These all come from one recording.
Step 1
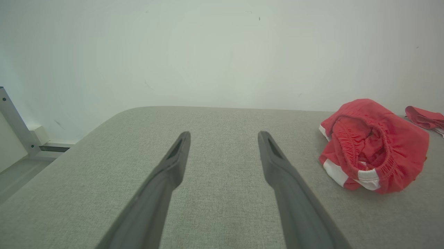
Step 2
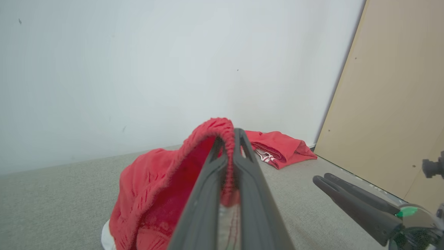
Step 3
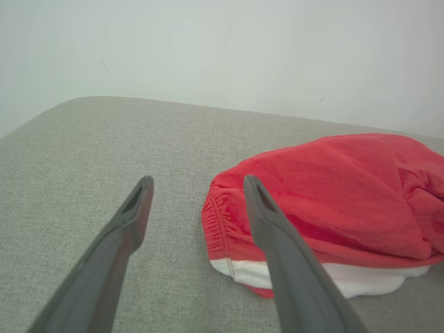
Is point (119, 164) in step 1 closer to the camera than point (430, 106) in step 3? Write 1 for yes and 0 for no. 1
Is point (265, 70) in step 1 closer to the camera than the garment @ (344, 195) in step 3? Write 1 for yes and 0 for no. 0
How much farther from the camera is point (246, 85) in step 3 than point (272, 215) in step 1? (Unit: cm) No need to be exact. 40 cm
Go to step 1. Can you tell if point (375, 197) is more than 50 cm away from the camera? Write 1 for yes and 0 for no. 0
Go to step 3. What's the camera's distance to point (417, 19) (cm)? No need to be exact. approximately 54 cm
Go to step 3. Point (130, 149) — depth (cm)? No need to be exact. approximately 28 cm
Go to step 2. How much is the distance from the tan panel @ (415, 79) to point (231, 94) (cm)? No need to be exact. approximately 89 cm
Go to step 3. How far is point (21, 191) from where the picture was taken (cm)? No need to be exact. approximately 20 cm
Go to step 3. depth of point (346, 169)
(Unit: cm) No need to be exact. approximately 18 cm
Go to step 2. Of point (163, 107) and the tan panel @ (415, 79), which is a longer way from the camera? the tan panel @ (415, 79)
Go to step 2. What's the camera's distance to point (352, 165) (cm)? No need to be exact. approximately 108 cm
